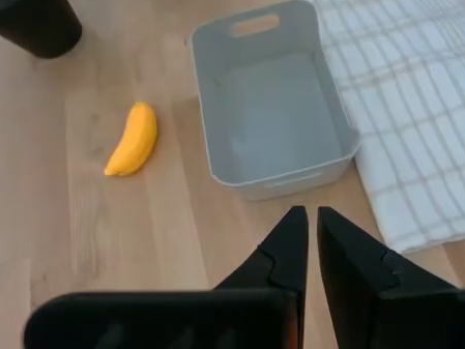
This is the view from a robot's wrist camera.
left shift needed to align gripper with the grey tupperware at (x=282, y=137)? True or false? true
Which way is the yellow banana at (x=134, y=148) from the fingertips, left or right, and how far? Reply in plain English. My estimate is 0.177 metres left.
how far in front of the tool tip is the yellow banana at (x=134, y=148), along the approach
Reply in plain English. 0.260 metres ahead.
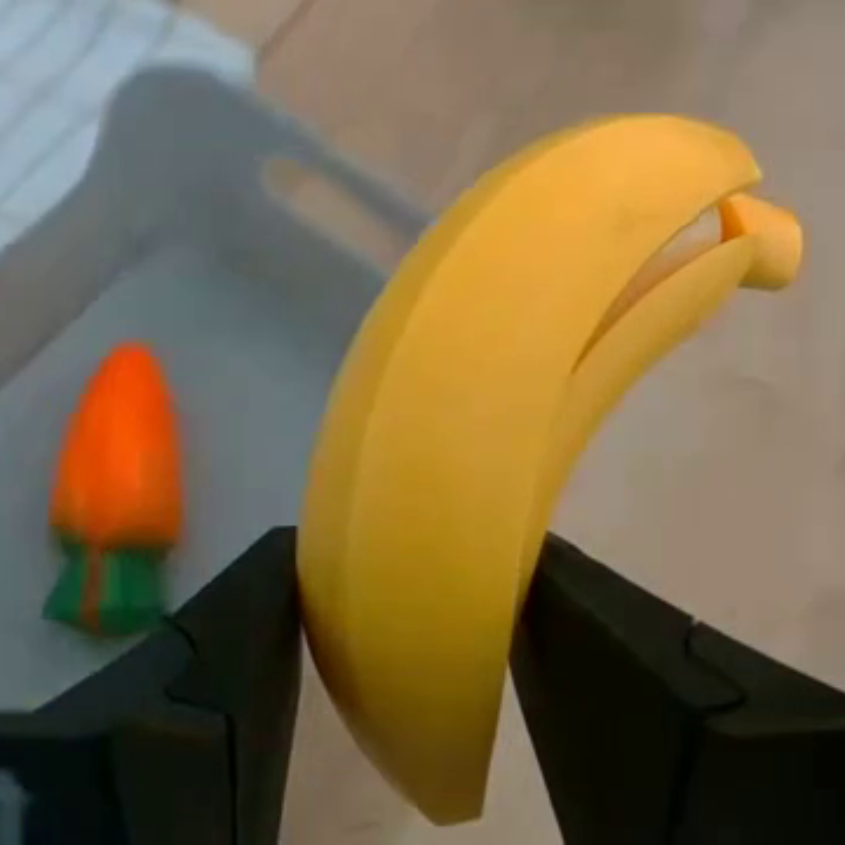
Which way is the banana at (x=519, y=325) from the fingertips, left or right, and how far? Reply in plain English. My estimate is 0.010 metres right.
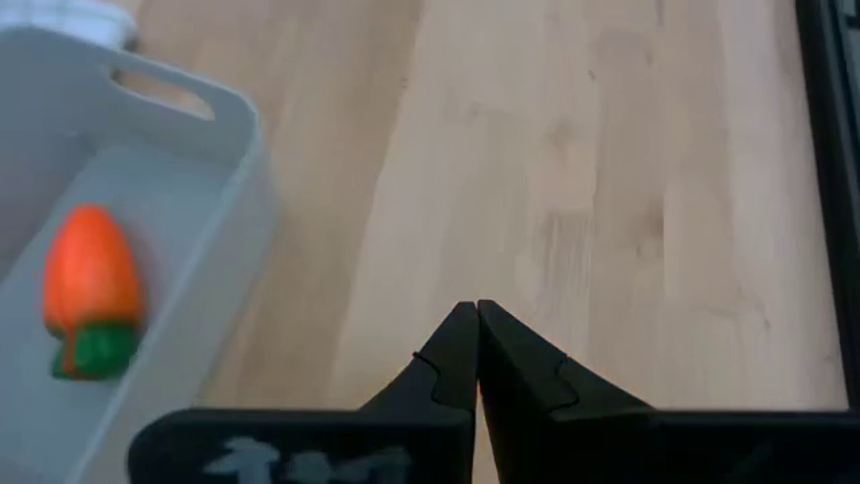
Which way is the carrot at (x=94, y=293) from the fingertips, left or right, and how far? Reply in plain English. My estimate is 0.169 metres left.
